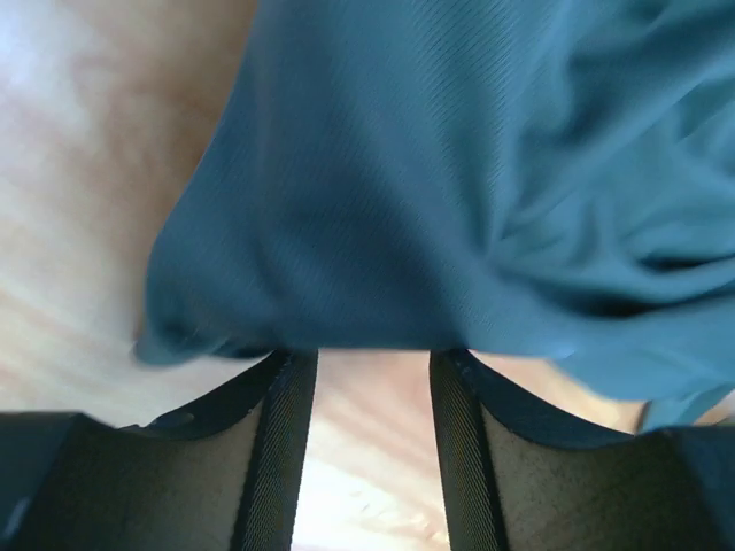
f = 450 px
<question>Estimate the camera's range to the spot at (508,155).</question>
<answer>0.105 m</answer>
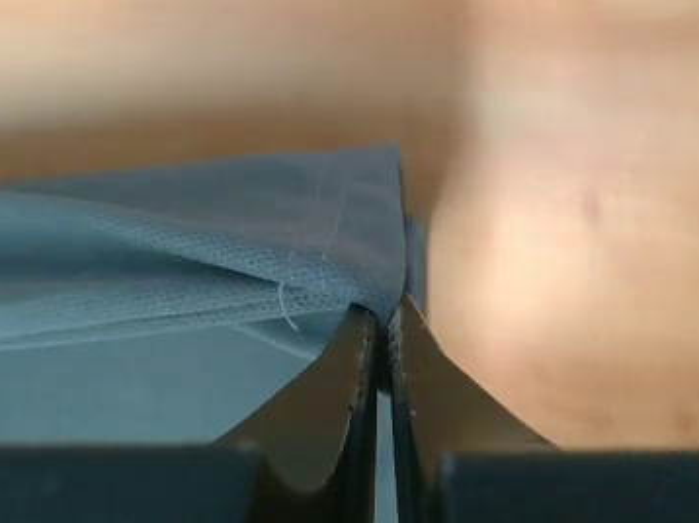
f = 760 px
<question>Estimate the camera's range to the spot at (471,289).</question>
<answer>0.246 m</answer>
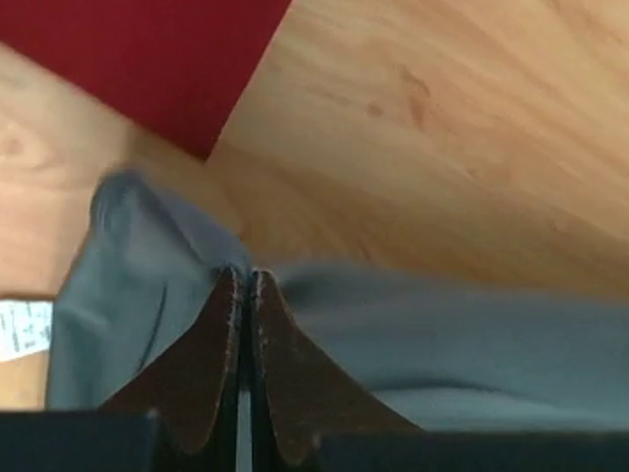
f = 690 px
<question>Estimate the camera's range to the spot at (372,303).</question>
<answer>0.323 m</answer>
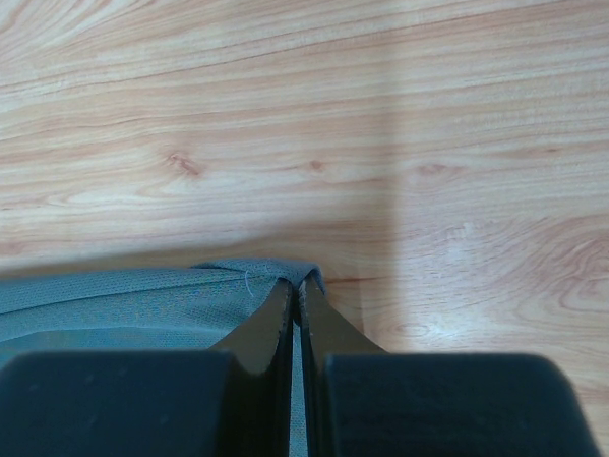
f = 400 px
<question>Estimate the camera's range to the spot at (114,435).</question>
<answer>0.030 m</answer>
